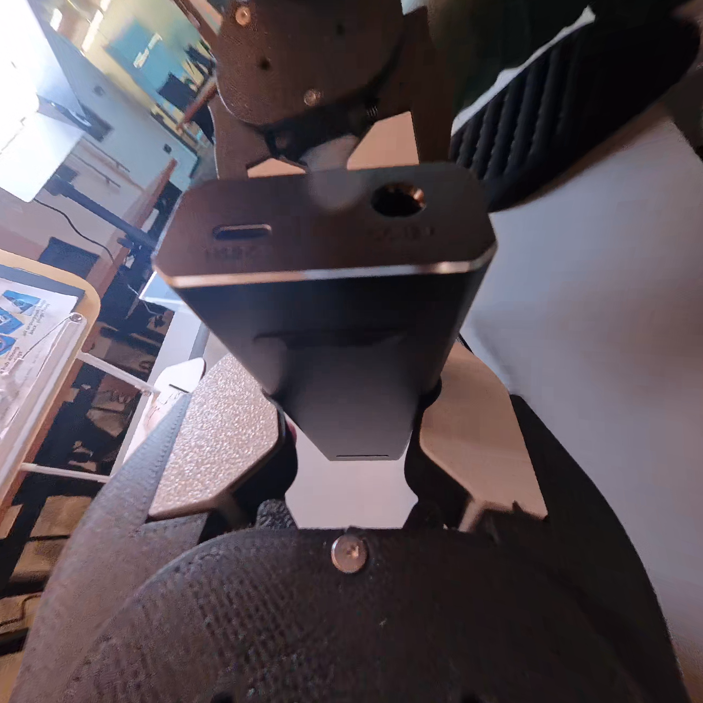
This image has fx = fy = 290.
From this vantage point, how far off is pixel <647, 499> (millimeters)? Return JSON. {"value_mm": 138}
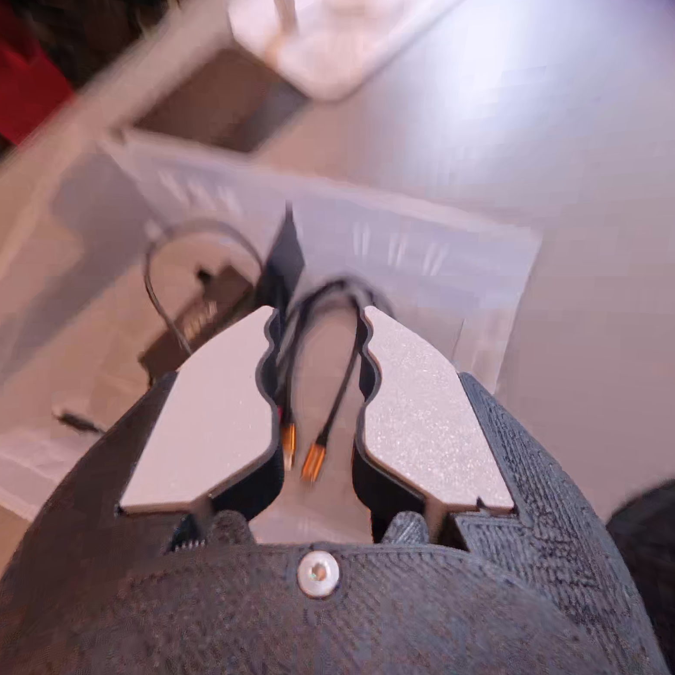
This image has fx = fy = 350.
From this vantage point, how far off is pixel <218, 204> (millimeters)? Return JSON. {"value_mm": 239}
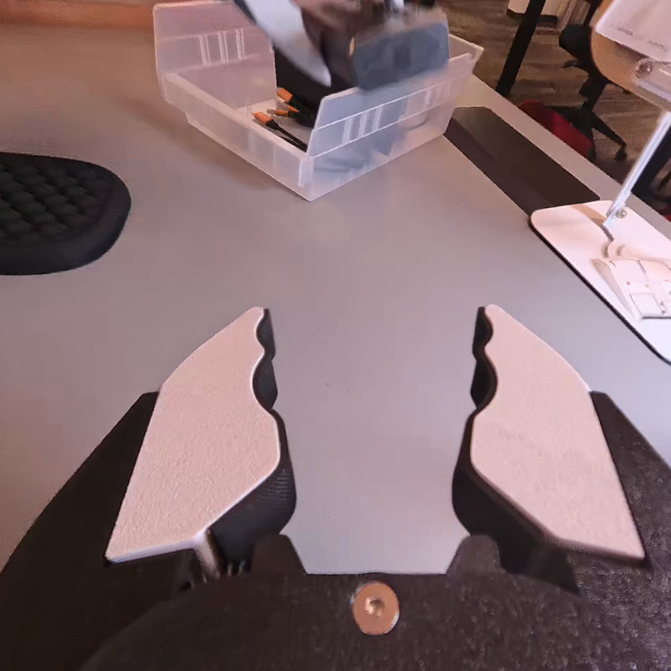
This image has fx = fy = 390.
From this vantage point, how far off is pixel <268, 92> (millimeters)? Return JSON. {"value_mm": 506}
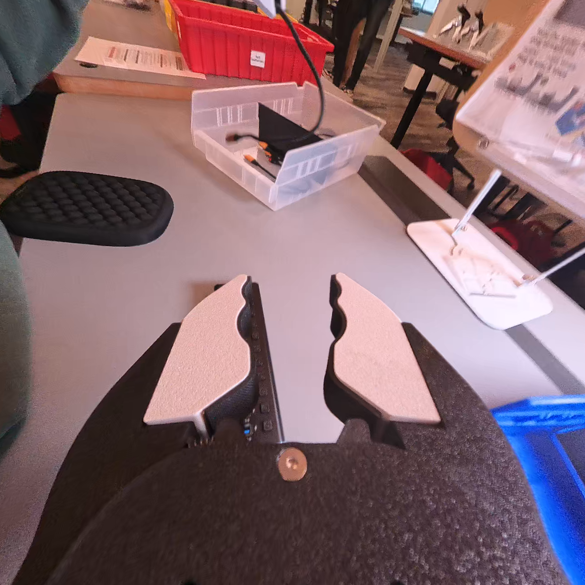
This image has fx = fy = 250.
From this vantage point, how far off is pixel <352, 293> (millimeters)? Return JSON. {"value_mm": 110}
